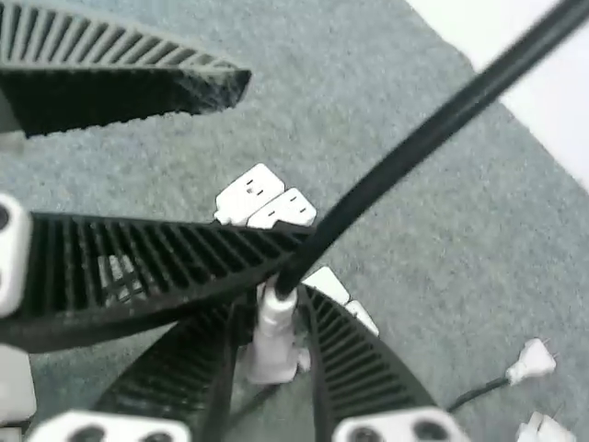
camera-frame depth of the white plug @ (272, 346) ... 11.4 centimetres
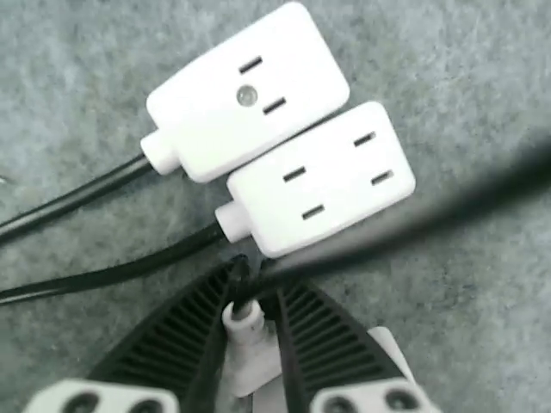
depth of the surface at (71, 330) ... 11.9 centimetres
